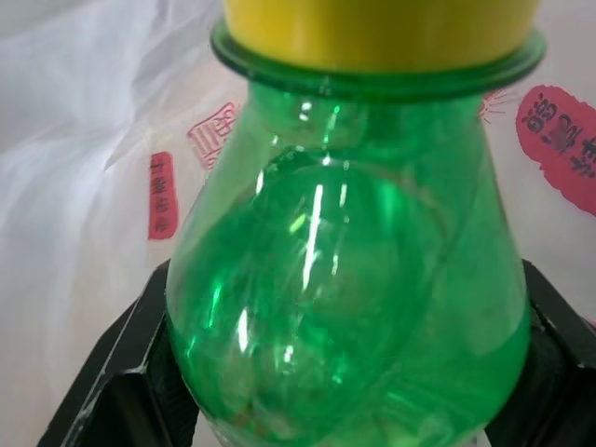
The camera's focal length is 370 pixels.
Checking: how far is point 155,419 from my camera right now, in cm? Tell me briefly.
The depth of point 155,419 is 7 cm.
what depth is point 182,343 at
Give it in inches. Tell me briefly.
Point 182,343 lies at roughly 3 in from the camera.
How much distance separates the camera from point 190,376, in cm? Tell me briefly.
The z-distance from the camera to point 190,376 is 6 cm.
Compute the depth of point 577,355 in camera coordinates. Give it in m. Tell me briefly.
In this image, the depth of point 577,355 is roughly 0.06 m.
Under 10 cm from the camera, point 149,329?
Yes
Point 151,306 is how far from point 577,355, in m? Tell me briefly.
The segment joining point 577,355 and point 151,306 has a length of 0.08 m.
